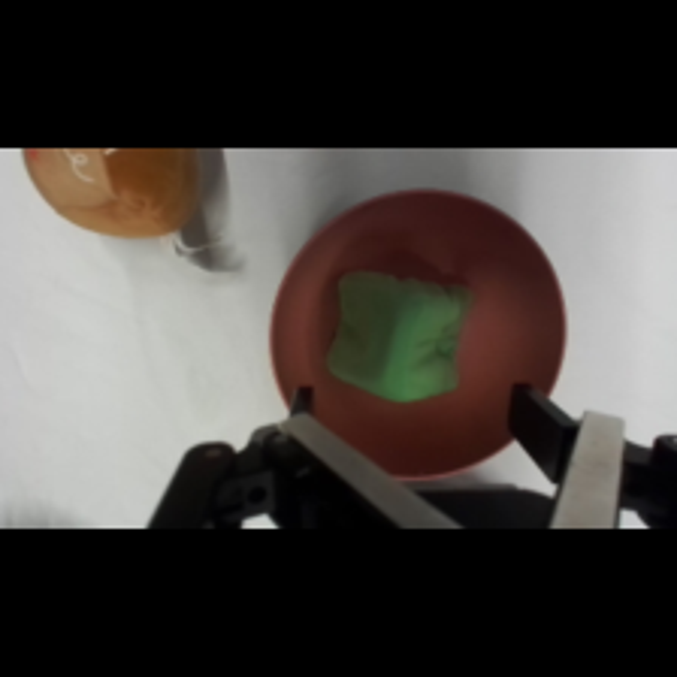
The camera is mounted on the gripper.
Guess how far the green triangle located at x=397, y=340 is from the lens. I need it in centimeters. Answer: 21.8 cm
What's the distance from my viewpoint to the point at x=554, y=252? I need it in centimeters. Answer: 25.6 cm
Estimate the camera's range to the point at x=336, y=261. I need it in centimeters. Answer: 23.7 cm
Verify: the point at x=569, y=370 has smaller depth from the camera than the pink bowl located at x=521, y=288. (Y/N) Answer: N
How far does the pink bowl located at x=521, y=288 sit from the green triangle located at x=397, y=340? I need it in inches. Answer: 3.3 in
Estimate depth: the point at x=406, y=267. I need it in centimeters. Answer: 25.4 cm
